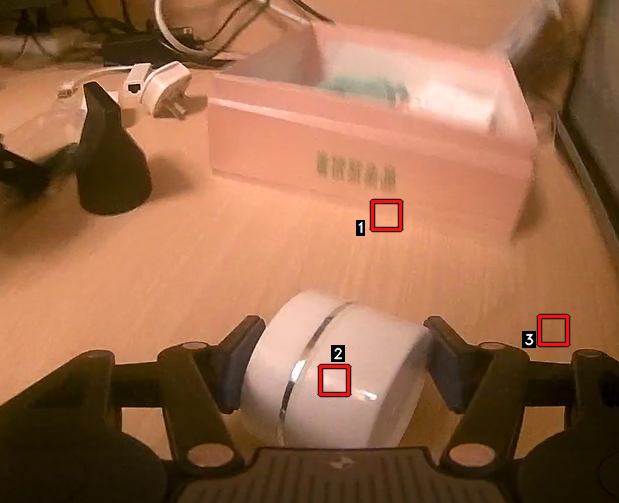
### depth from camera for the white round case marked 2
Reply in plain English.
Approximately 10 cm.

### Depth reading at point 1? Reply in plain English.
The camera is 27 cm from point 1.

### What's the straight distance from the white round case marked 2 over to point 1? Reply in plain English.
~18 cm

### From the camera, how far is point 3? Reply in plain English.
Approximately 20 cm.

